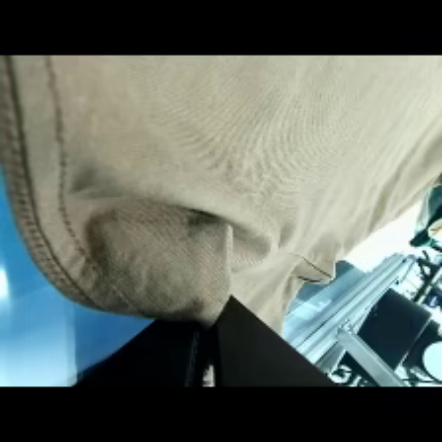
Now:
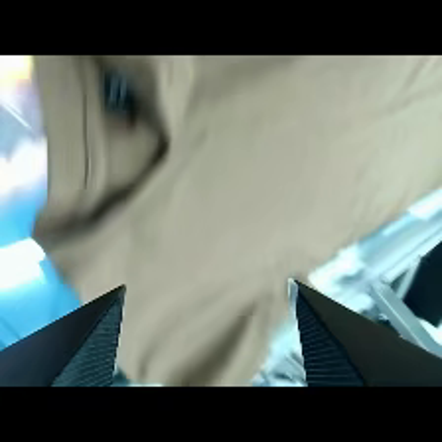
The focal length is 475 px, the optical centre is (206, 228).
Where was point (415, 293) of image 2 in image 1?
hidden
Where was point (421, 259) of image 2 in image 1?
[370, 308]
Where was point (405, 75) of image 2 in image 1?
out of view
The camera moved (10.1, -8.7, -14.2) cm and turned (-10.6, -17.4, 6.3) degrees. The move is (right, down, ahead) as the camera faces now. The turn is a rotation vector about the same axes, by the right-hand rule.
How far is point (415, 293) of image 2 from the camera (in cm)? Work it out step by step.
Same point in image 1: hidden, so can't triangulate
Depth by eye ≈ 76.3 cm
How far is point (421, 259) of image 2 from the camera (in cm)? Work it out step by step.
Same point in image 1: (370, 308)
Lens distortion: small
Without the rotation = (370, 308) rotated by (10.6, 17.4, -6.3) degrees = (558, 195)
Parallax in x = 558 - 421 = 137 px
Pixels from centre = 558 - 206 = 352 px
Depth = (focal length · move right - pixels from centre · move ahead) / parallax = (475 · 10.1 - 352 · (-14.2)) / 137 = (4797.5 - (-4998.4)) / 137 = 9795.9 / 137 = 71.5 cm
